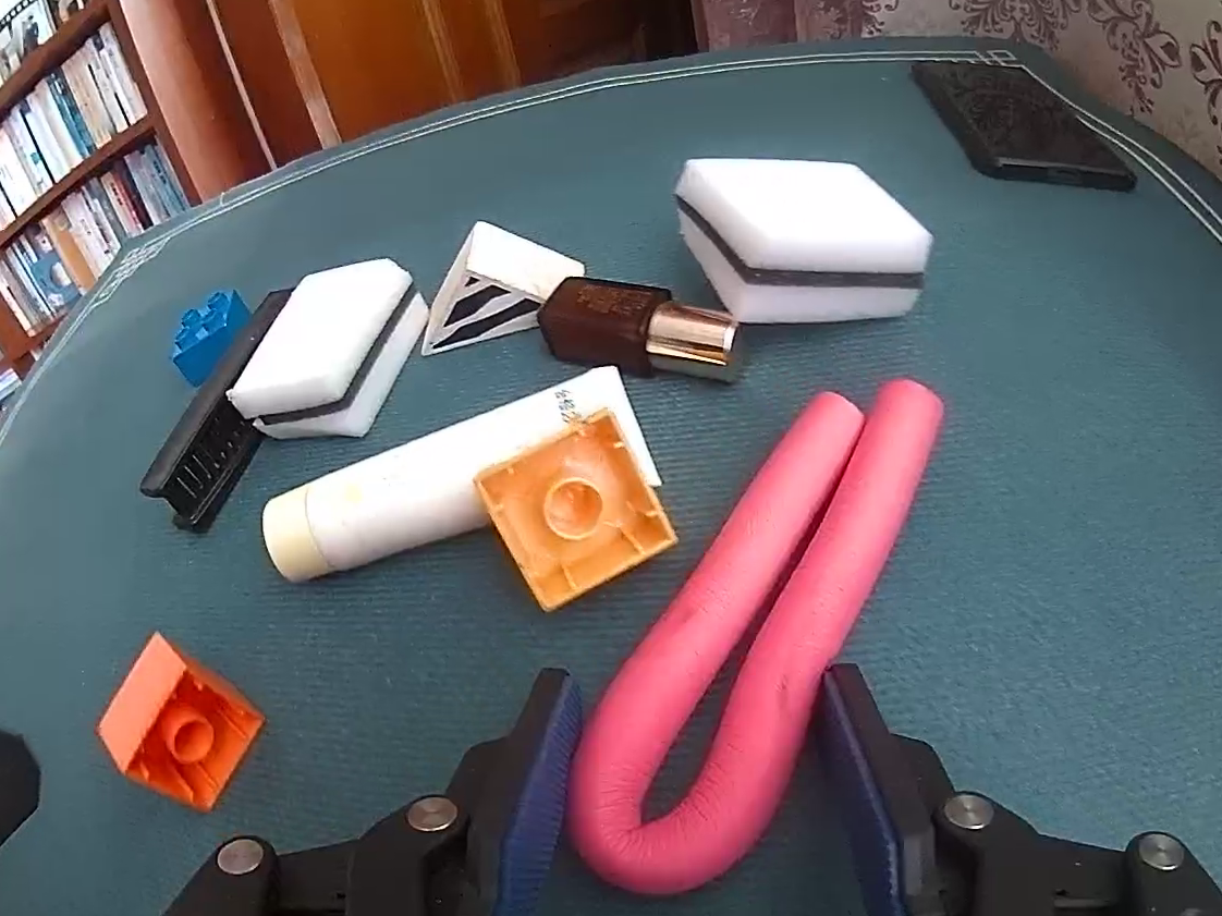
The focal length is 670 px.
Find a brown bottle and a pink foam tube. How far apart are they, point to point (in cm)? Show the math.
Brown bottle: at (634, 329), depth ≈ 17.1 cm
Pink foam tube: at (718, 821), depth ≈ 10.3 cm
Difference across the image ≈ 10.1 cm
Depth difference = 17.1 − 10.3 = 6.8 cm
Distance = √(difference across the image² + depth difference²) = √(10.1² + 6.8²) = 12.2 cm
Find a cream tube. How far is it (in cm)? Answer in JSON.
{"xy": [410, 497], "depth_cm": 14.9}
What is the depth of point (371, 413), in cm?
18.8
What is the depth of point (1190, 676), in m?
0.111
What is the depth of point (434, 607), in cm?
15.0
